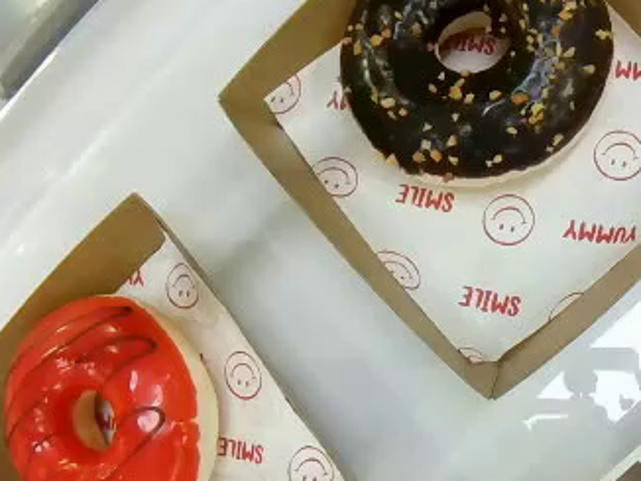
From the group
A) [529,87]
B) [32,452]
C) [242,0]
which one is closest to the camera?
[529,87]

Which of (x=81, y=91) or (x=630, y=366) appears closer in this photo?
(x=630, y=366)

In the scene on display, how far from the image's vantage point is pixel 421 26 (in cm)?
22.8

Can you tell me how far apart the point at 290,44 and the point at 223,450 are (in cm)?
15.1

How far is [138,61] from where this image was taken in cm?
30.0

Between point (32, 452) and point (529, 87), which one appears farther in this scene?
point (32, 452)

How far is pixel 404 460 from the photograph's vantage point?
9.16 inches

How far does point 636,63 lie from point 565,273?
0.251 feet

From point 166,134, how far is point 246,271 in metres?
0.071

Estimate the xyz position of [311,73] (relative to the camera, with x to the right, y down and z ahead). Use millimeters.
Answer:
(-4, -62, 262)

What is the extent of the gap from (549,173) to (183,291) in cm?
14.2

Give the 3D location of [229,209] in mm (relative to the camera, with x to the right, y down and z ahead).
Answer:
(-35, -12, 272)

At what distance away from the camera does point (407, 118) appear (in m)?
0.222

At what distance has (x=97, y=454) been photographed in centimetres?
24.7

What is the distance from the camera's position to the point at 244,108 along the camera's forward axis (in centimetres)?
25.2

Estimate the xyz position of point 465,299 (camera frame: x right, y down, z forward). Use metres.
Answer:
(0.048, 0.020, 0.233)

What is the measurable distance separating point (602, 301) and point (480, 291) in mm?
41

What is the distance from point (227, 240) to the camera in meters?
0.269

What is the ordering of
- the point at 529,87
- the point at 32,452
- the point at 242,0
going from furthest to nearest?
the point at 242,0
the point at 32,452
the point at 529,87

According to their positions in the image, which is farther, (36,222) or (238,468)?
(36,222)

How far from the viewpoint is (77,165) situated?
11.93 inches

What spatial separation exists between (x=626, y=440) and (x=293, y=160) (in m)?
0.147

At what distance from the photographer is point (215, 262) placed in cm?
26.9
